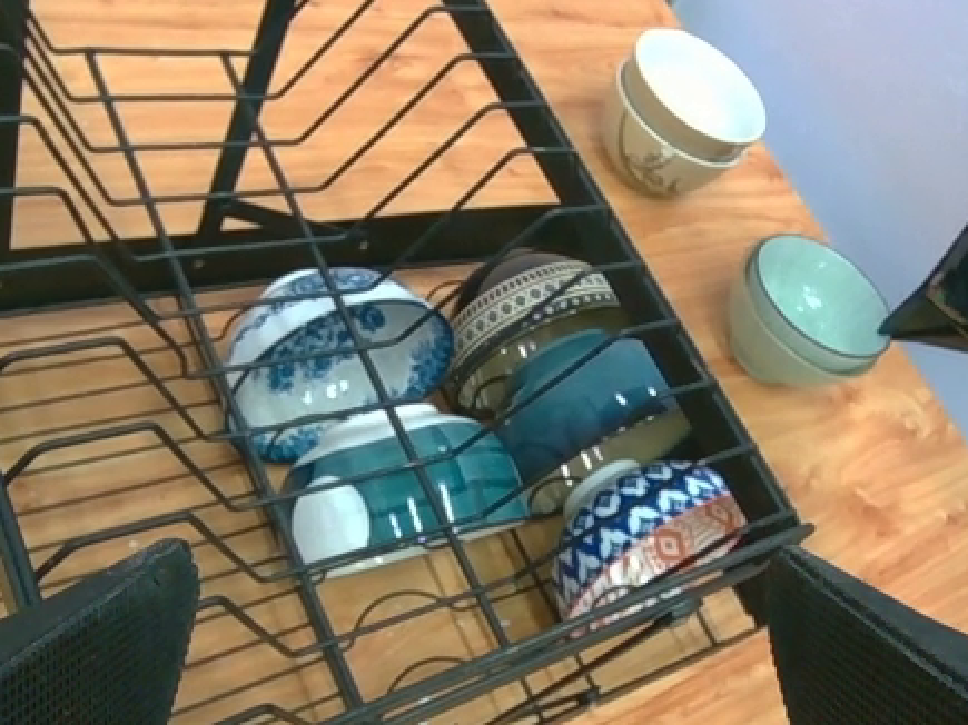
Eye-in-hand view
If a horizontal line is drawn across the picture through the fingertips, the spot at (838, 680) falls below it.
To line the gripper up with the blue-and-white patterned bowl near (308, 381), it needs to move 4 in to the left.
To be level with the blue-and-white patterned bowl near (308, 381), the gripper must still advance 10 in.
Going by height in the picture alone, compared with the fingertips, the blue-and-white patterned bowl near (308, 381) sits higher.
